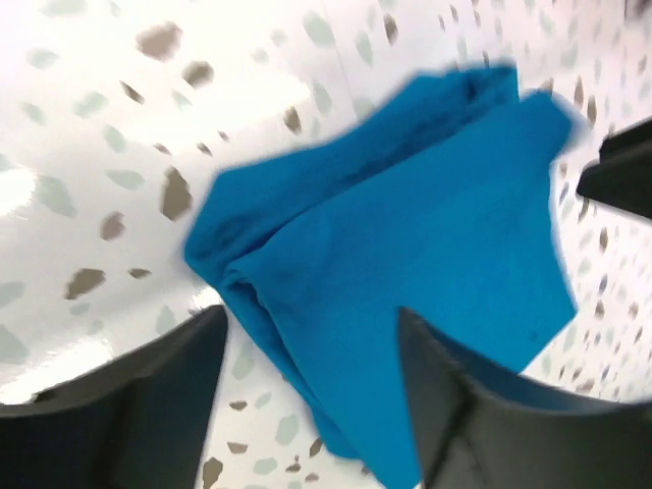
depth reading for the blue cloth at (418, 211): 21.5 cm.
the blue cloth at (418, 211) offset from gripper (L/R): Right 5.5 cm.
